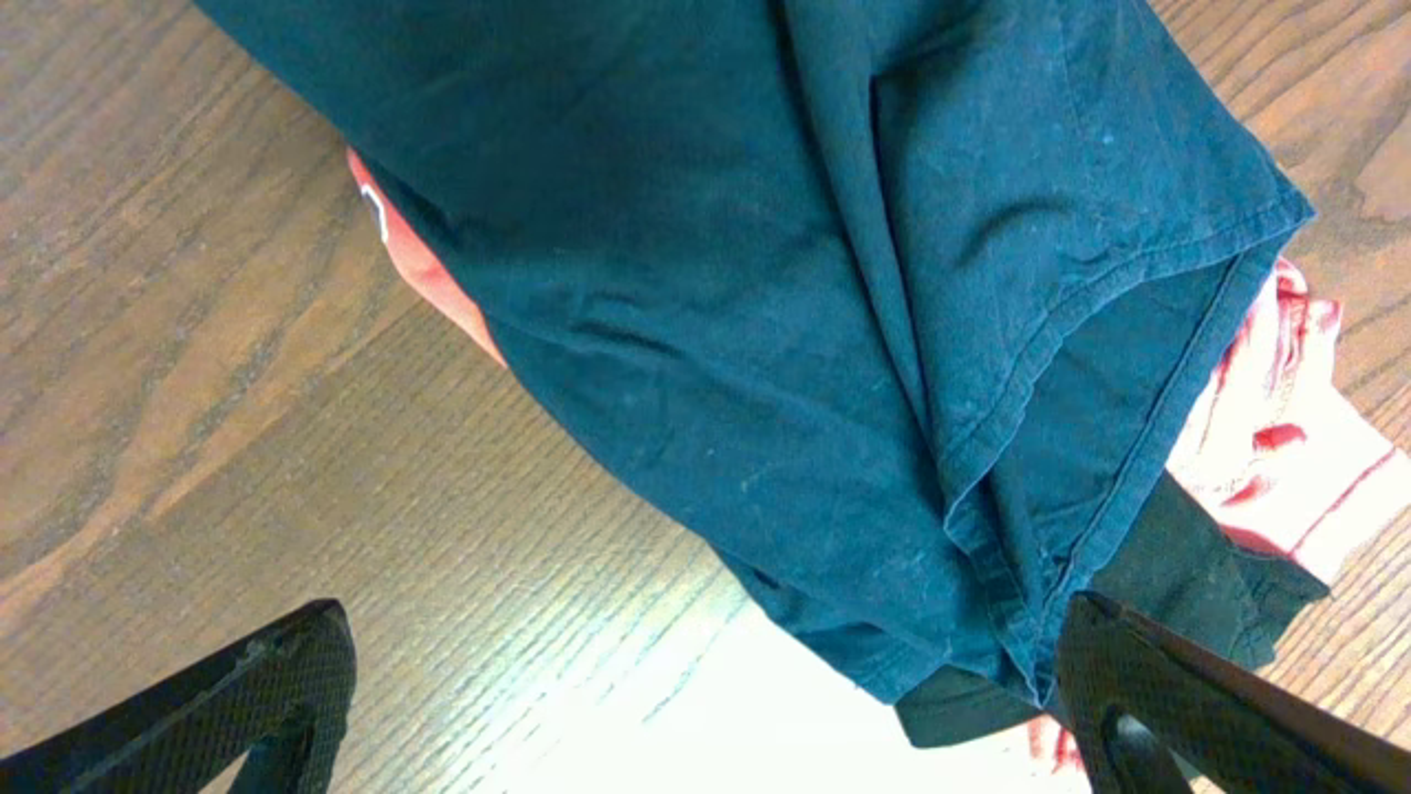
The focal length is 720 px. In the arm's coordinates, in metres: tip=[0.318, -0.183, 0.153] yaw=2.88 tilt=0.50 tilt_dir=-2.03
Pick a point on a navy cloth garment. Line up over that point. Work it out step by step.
Navy cloth garment: pixel (854, 239)
Where the gripper would land: (650, 519)
Offset right in the picture ≈ 0.058 m
Offset up in the picture ≈ 0.089 m
Picture right, in the arm's axes = (cos(yaw), sin(yaw)) = (cos(2.88), sin(2.88)) = (-0.966, 0.259)
Picture up, in the arm's axes = (-sin(yaw), cos(yaw)) = (-0.259, -0.966)
Move = offset right × picture right + offset up × picture up = 0.058 × (-0.966, 0.259) + 0.089 × (-0.259, -0.966) = (-0.079, -0.071) m
New position = tip + move = (0.318, -0.183) + (-0.079, -0.071) = (0.239, -0.254) m
Distance to move = √((-0.079)² + (-0.071)²) = 0.106 m
Already lined up (within 0.02 m)? 0.106 ≥ 0.02, so no
